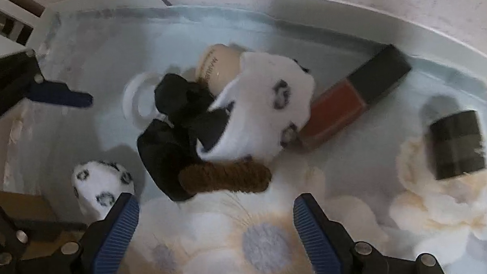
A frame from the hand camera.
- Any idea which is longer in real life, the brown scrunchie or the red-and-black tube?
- The red-and-black tube
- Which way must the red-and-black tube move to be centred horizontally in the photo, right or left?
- Left
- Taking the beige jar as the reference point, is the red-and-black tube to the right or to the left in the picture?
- Right
